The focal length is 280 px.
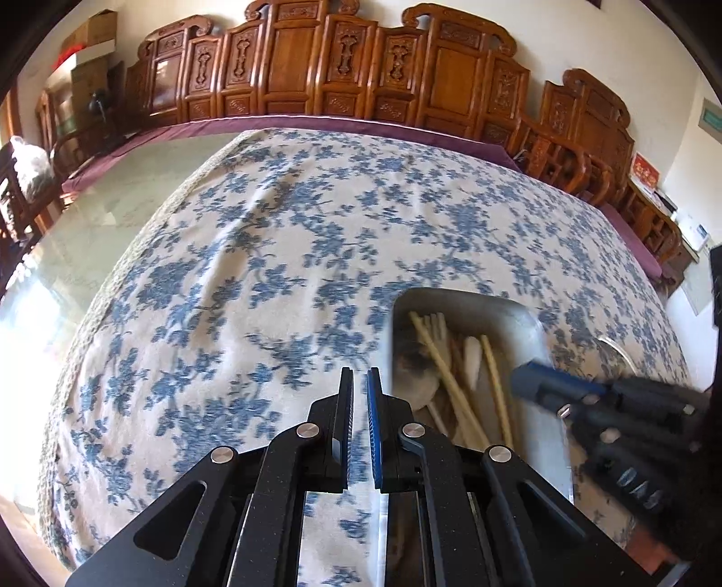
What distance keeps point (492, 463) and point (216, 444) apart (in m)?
0.172

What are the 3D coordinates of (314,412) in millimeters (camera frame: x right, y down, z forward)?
(-16, 38, 94)

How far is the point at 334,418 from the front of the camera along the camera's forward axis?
90mm

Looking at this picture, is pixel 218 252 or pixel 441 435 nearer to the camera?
pixel 441 435

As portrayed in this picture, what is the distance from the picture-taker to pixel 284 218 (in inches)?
12.00

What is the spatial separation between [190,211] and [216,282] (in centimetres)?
15.4

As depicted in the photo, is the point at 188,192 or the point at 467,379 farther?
the point at 188,192

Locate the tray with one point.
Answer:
(533, 312)

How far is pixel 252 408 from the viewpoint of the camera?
0.579 ft

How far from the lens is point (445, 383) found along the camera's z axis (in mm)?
191

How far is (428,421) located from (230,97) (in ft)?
4.729

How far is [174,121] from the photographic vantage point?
0.948m

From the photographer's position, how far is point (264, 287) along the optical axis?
0.792ft

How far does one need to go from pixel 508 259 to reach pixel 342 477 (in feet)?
1.077

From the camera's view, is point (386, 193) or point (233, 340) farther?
point (386, 193)

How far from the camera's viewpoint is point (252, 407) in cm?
17.6

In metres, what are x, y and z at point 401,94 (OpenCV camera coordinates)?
(0.175, -0.900, 0.911)

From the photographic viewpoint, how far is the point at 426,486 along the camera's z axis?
2.31 inches
